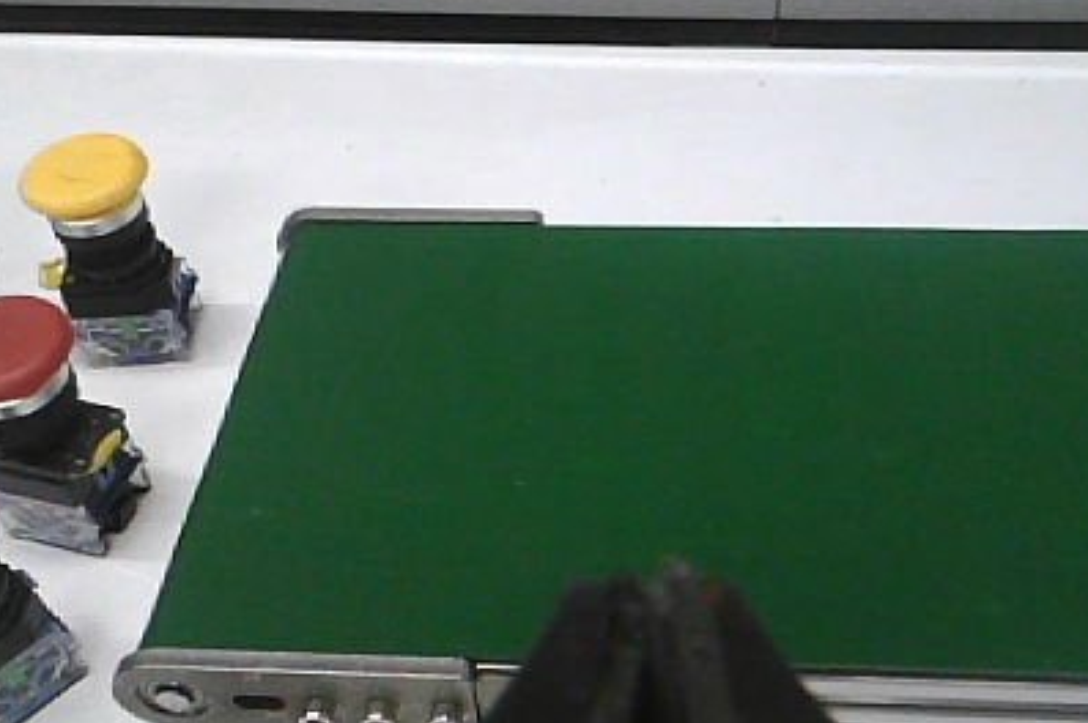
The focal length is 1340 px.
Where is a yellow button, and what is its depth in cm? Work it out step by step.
Pixel: (83, 179)
Edges: (23, 178), (143, 178)
Apparent size = 143 − 23 = 120 px
True size ≈ 3.6 cm
Distance = focal length × true size ÷ apparent size = 1340 × 3.6 ÷ 120 = 40.2 cm
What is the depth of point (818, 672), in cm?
29.6
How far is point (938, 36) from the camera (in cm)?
58.6
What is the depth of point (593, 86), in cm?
56.9
